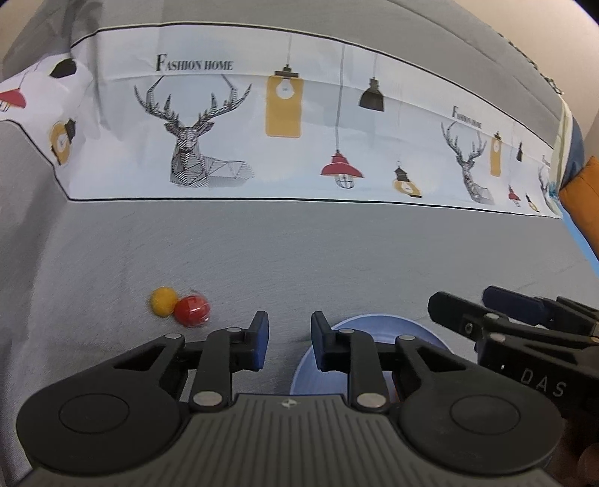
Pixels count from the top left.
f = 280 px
I need the actual distance from the spot @ 262,254 to the red ball fruit @ 191,309, not the on-screen one. Answer in a sentence.

The straight-line distance between the spot @ 262,254 and the red ball fruit @ 191,309 is 4.6 inches.

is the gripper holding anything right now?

No, the jaws are open with nothing between them.

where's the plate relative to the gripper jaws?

The plate is partly hidden behind the right jaw.

Tell me the distance from the camera to the spot @ 262,254. Answer in a sentence.

Judging by eye, the spot @ 262,254 is 12.6 inches from the camera.

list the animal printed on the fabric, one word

Deer

What depth would a depth sensor at the camera report for the surface at 380,437? Answer in a sentence.

Looking through the camera, the surface at 380,437 is about 1.9 inches away.

Which lies at a shorter distance from the camera: the surface at 294,313 or the red ball fruit @ 191,309? Answer in a sentence.

In the comparison between the surface at 294,313 and the red ball fruit @ 191,309, the closer to the camera is the red ball fruit @ 191,309.

